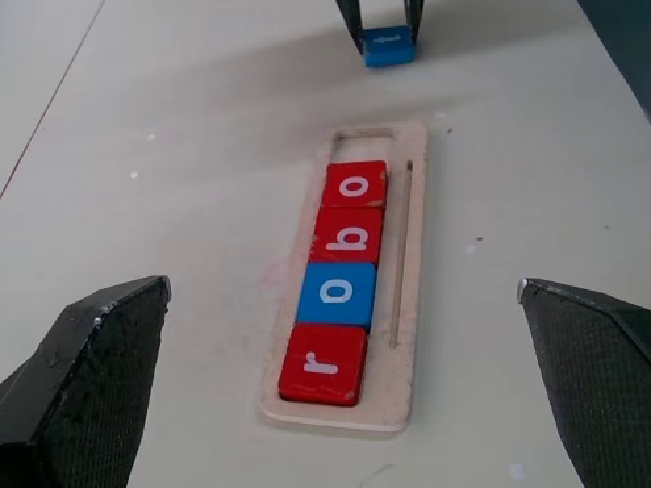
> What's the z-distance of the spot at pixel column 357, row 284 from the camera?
22.0 centimeters, roughly.
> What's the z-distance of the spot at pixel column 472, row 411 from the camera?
18.5 centimeters, roughly.
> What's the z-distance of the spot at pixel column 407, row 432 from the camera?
18.4 centimeters, roughly.
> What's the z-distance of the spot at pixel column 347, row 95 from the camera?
31.6 centimeters, roughly.
